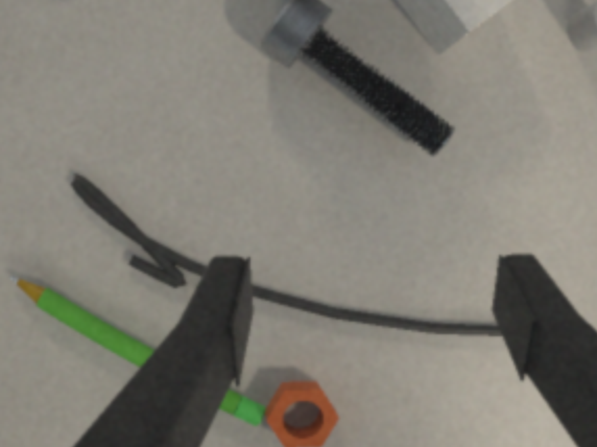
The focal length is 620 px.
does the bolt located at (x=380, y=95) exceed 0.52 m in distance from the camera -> no
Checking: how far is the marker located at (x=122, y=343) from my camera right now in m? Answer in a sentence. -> Along the camera's viewing axis, the marker located at (x=122, y=343) is 0.304 m out.
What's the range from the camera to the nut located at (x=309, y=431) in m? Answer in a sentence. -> By my estimate, the nut located at (x=309, y=431) is 0.317 m from the camera.
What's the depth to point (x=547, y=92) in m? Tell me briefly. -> Point (x=547, y=92) lies at roughly 0.337 m from the camera.
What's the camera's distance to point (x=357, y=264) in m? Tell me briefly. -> The depth of point (x=357, y=264) is 0.327 m.
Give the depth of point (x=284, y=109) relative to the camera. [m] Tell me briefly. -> Along the camera's viewing axis, point (x=284, y=109) is 0.322 m out.
